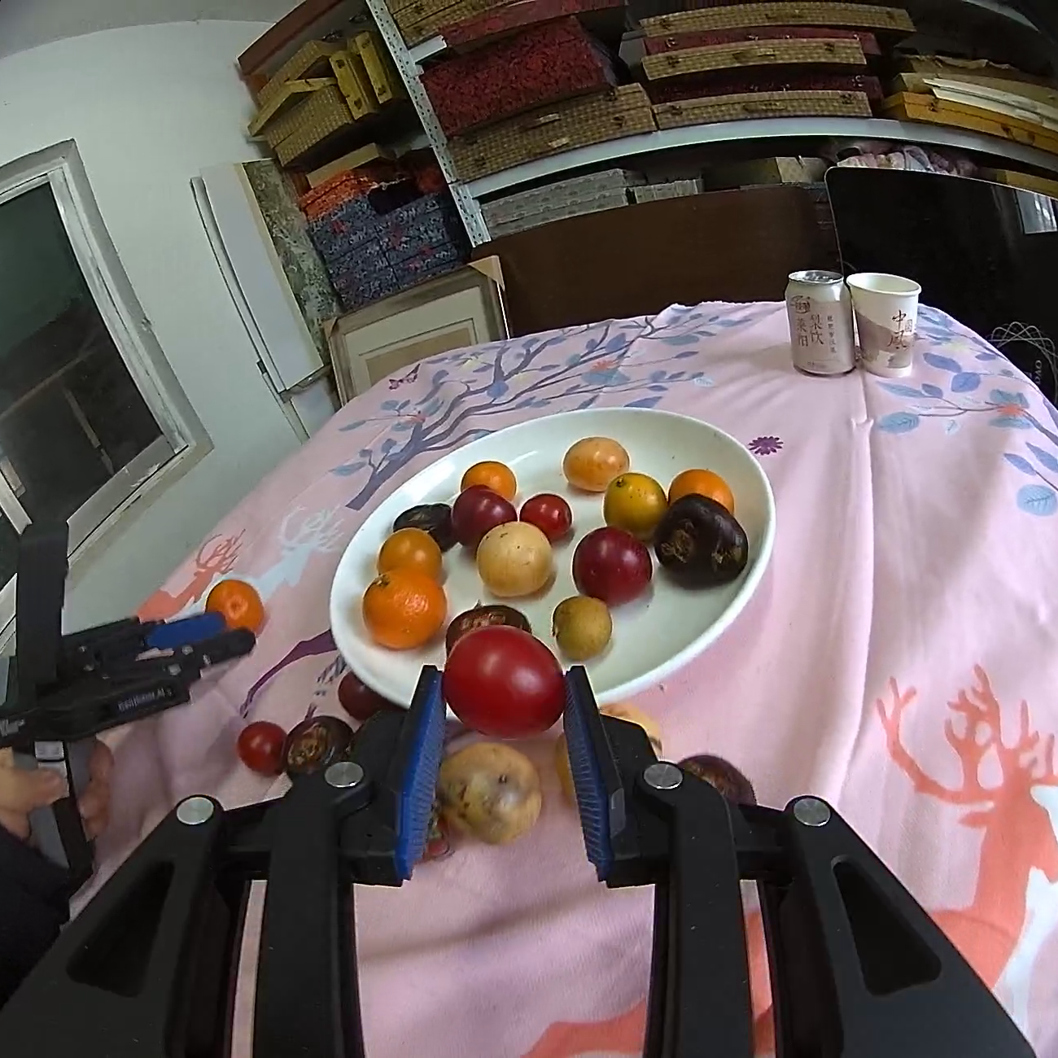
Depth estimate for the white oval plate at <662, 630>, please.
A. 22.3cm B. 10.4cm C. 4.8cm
A
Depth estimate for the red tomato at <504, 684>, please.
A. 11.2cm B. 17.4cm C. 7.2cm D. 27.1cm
A
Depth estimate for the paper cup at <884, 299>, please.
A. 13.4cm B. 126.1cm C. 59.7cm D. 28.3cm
D
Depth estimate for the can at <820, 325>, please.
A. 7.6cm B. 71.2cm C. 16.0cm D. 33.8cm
D
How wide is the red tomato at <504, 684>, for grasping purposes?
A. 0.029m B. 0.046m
A
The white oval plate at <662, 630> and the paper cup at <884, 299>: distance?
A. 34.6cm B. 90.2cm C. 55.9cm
A
